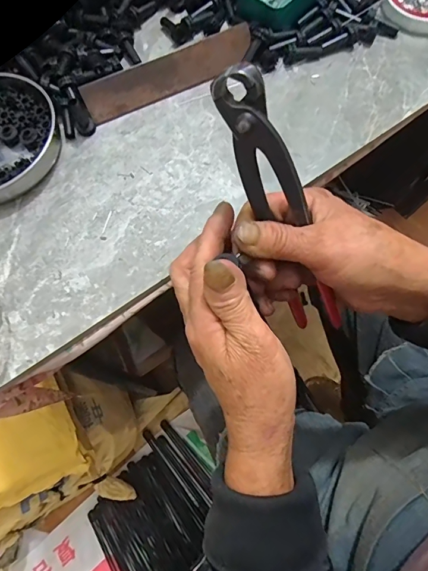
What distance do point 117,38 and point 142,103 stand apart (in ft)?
0.31

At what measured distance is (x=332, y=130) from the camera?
1.202 ft

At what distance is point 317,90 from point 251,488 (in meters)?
0.37

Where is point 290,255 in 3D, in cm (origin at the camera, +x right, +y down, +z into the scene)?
(4.7, -1.8, 23.2)

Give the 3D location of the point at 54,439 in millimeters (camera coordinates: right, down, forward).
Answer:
(-306, 297, 726)

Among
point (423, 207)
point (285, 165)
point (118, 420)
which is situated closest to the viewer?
point (285, 165)

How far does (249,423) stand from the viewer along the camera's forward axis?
8.64 inches

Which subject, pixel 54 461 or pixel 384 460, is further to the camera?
pixel 54 461

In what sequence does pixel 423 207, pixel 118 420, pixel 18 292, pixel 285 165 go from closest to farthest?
pixel 285 165, pixel 18 292, pixel 118 420, pixel 423 207

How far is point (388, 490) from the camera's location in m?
0.32

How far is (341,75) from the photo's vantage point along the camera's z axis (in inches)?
15.40

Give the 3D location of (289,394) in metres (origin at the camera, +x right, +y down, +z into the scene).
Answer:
(0.044, 0.064, 0.221)

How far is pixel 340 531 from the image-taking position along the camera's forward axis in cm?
34.4

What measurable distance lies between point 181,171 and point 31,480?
0.65m

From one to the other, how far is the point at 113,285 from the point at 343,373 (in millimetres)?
505

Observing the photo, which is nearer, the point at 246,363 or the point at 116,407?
the point at 246,363

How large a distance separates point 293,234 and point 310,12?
0.33 meters

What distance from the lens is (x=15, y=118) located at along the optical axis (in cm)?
38.3

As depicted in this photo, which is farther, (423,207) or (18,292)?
(423,207)

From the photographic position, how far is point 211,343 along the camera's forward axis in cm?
22.2

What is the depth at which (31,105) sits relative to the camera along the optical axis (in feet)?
1.27

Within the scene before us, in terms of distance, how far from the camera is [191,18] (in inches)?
16.26

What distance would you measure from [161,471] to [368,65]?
0.98 meters
